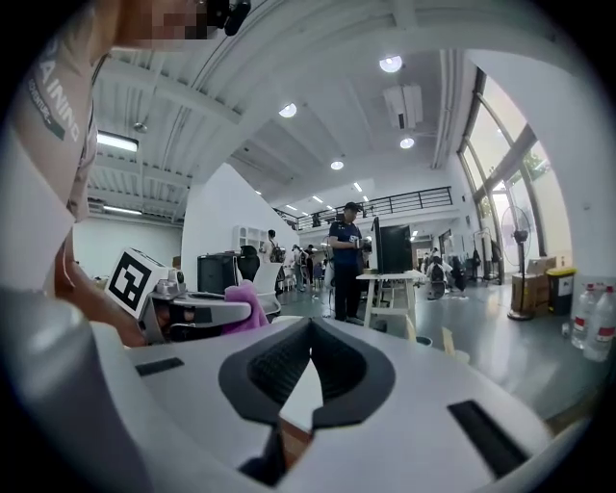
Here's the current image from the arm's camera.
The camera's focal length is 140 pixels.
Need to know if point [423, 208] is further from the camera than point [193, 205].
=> Yes
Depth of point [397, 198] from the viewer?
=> Approximately 16.4 ft
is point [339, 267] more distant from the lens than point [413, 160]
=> No
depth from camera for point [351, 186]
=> Approximately 19.1 ft
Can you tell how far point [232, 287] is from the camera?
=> Approximately 0.7 ft
